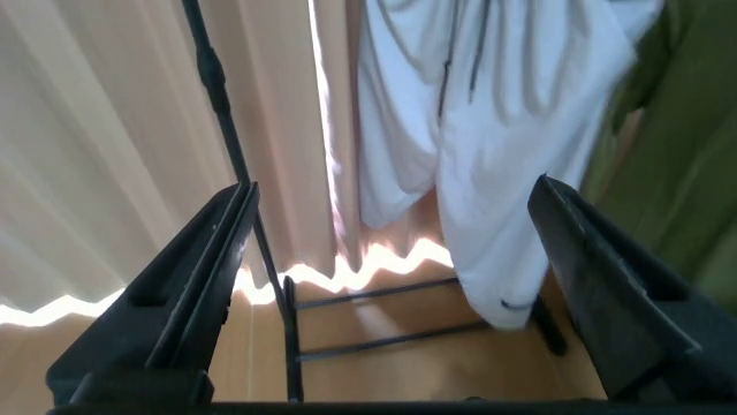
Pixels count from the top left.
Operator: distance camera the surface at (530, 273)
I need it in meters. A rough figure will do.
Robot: Roughly 0.68 meters.
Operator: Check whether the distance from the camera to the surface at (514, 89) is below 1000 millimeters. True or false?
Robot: True.
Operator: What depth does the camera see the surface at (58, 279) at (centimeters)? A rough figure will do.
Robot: Roughly 105 centimeters.
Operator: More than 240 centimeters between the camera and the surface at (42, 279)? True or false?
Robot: False.
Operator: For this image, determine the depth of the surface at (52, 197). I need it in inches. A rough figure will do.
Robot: Roughly 32 inches.
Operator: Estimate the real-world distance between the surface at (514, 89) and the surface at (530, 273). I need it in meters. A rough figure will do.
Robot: Roughly 0.35 meters.
